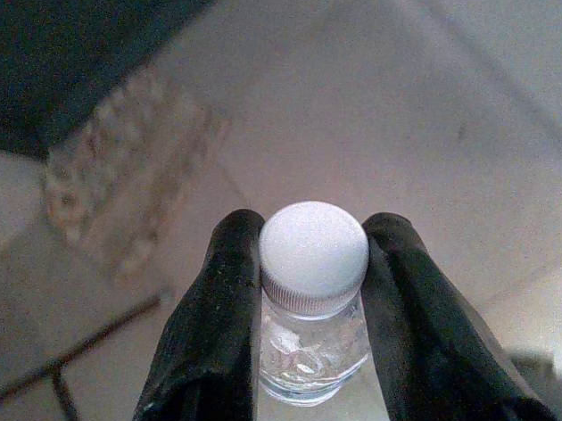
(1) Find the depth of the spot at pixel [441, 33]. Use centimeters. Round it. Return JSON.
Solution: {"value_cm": 64}
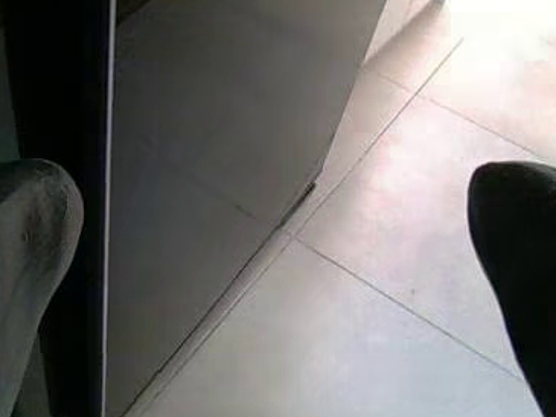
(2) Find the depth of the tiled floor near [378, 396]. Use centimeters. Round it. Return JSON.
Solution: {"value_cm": 88}
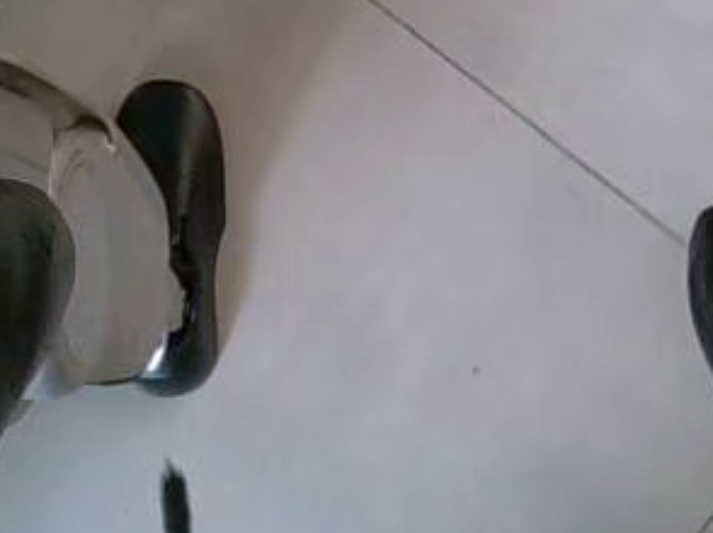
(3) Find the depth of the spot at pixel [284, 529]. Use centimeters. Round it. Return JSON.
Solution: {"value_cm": 65}
